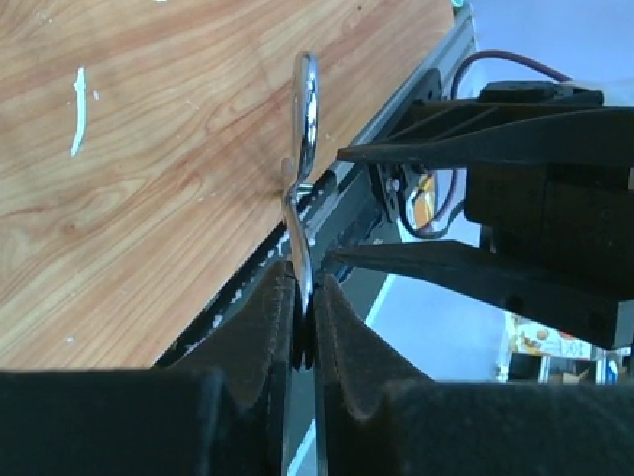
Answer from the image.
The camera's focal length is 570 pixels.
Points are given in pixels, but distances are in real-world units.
1. Say how far the spot at 208,57 is from the spot at 3,296.
Approximately 5.9 inches
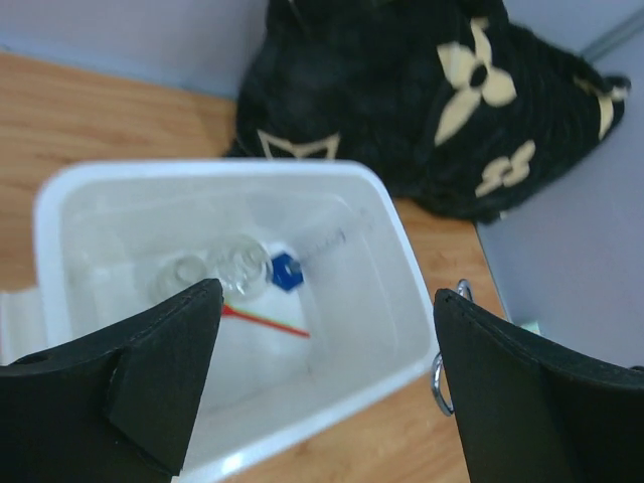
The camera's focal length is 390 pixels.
2. Say how far the spot at 83,32 is from the spot at 599,68.
Approximately 33.2 inches
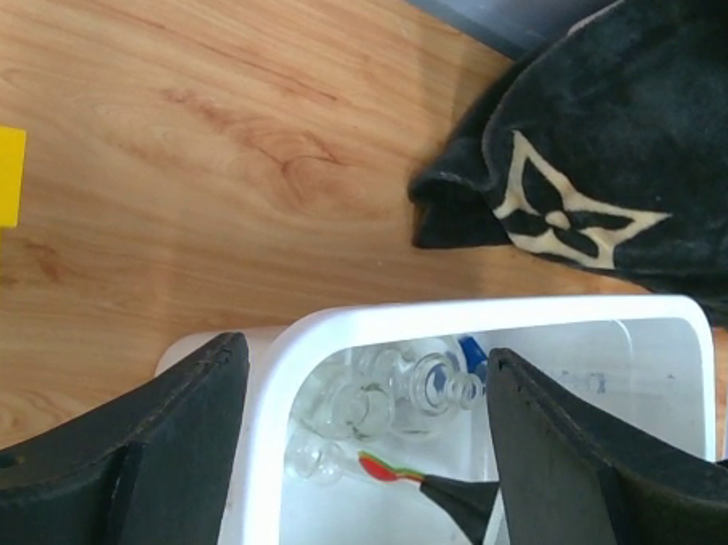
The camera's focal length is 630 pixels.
3. Say how far the spot at 5,68 is from the spot at 148,101.
Approximately 2.9 inches
